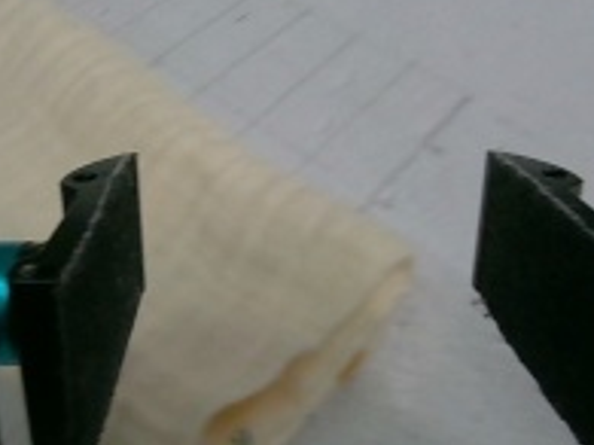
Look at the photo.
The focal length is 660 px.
Q: how far away is the surface at (x=324, y=355) from the camera in this shot
[meters]
A: 0.126 metres
Q: Check which of the surface at (x=74, y=138) and the surface at (x=172, y=422) is farther from the camera.
A: the surface at (x=74, y=138)
Q: Find the distance between the surface at (x=300, y=163) and the camera. [meters]
A: 0.171 metres
Q: What depth does the camera see the surface at (x=513, y=257) at, in meters?
A: 0.092 metres
Q: From where this photo was taken, how far away is the surface at (x=309, y=336), in meters?
A: 0.126 metres
